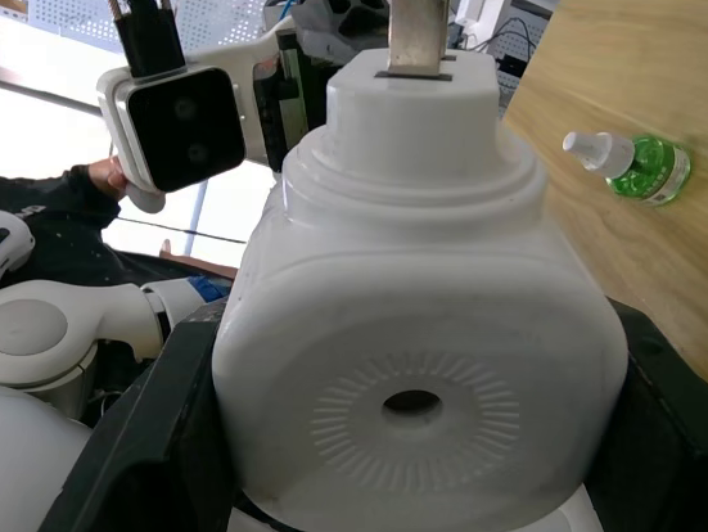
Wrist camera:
Q1. Tell me which of the point at [252, 257] and the point at [670, 238] sits nearer to the lens.
A1. The point at [252, 257].

Q2. Tell me which of the point at [409, 28] and the point at [138, 302] sits nearer to the lens.
A2. The point at [409, 28].

Q3. Tell me which of the point at [501, 199] and the point at [88, 369] sits nearer to the lens.
A3. The point at [501, 199].

Q4. How much distance separates the camera from the point at [217, 469]?
A4. About 72mm.

Q5. Say how far the point at [252, 257] is from the point at [138, 302].
A5. About 275mm.

